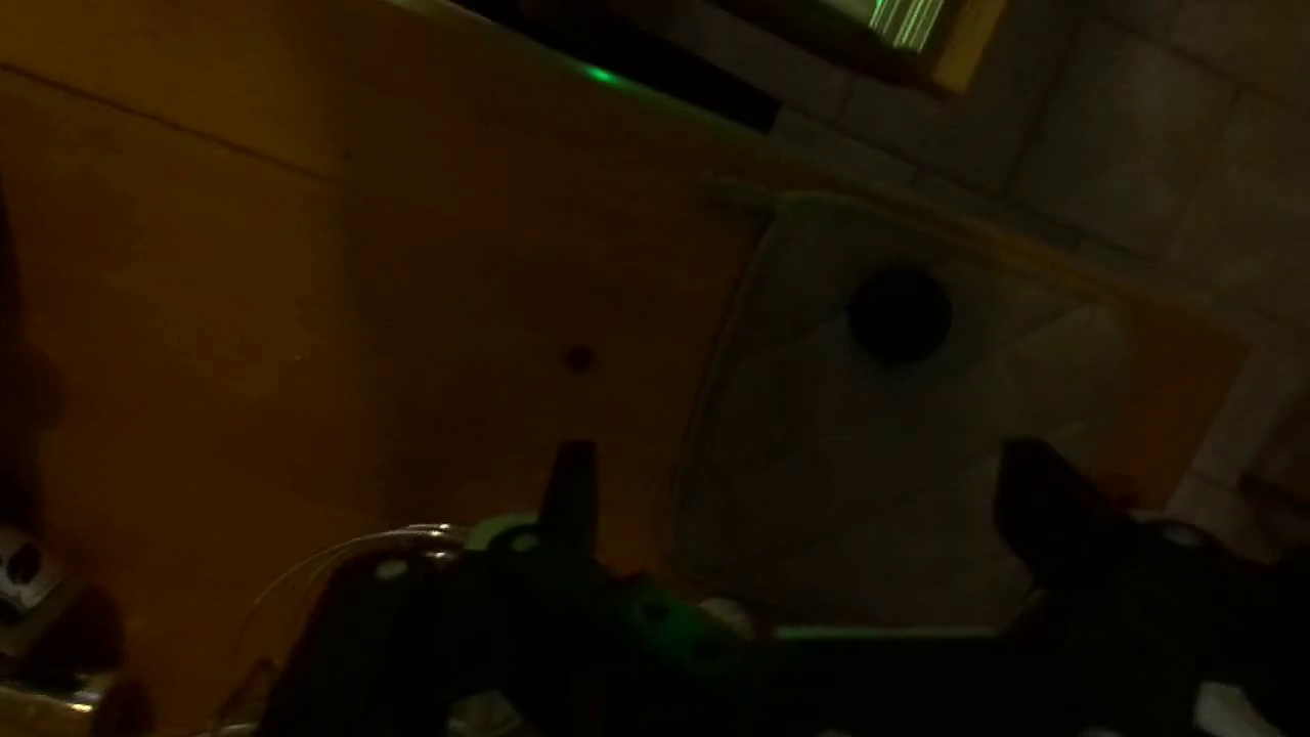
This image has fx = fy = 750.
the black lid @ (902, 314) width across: 1.9in.
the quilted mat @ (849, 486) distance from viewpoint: 15.5in.
